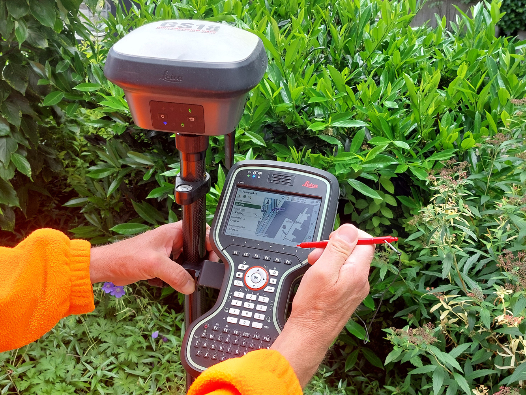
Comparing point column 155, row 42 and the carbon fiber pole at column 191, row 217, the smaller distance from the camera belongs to point column 155, row 42.
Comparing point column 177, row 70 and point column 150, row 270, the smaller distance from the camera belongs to point column 177, row 70.
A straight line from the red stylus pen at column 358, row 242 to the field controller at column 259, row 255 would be 11.4 cm long.
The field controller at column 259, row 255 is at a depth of 65.5 cm.
